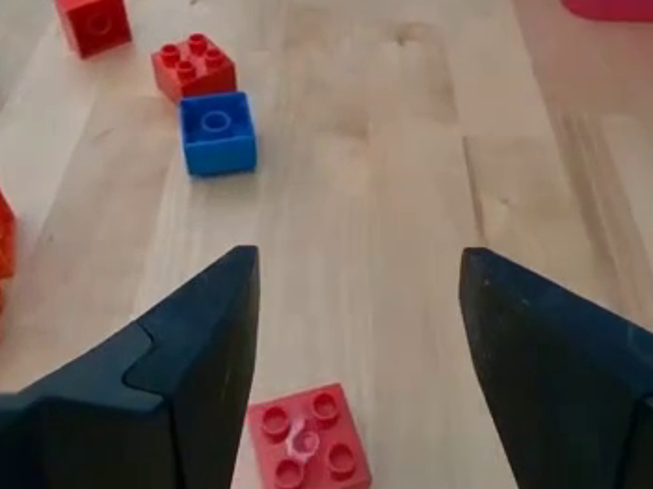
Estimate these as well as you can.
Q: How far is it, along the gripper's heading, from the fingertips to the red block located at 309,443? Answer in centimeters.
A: 4.7 centimeters
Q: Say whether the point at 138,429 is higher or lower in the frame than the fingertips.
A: lower
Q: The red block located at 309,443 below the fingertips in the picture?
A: yes
